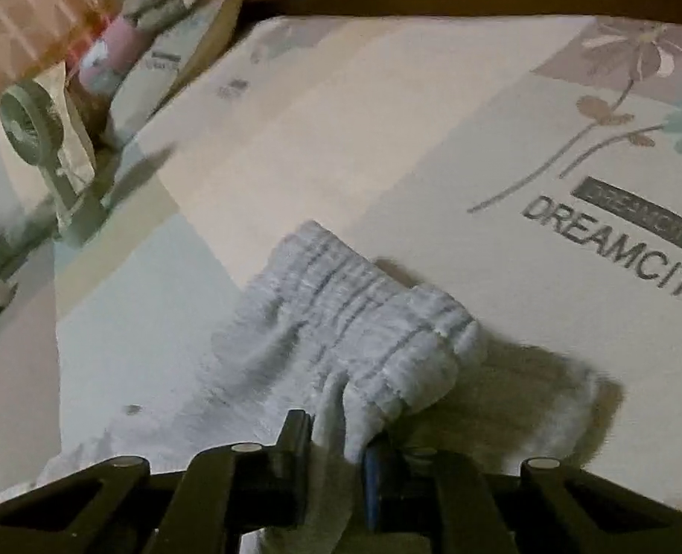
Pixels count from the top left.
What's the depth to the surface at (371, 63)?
50.4 centimeters
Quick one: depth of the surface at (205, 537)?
6.6 centimeters
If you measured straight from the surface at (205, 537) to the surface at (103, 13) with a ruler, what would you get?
255.0 centimeters
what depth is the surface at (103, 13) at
207.7 centimeters
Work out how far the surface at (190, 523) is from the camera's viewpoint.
6.9 centimeters
